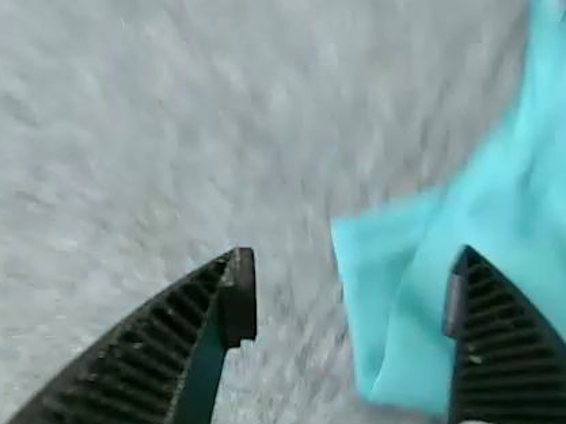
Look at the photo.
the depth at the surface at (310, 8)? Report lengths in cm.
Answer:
19.9
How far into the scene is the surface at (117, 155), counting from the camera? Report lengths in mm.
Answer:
204
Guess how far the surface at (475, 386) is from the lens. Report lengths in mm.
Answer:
94
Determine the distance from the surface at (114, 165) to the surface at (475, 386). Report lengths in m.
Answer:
0.144
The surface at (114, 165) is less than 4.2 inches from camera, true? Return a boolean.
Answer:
false
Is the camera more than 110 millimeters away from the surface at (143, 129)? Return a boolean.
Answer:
true
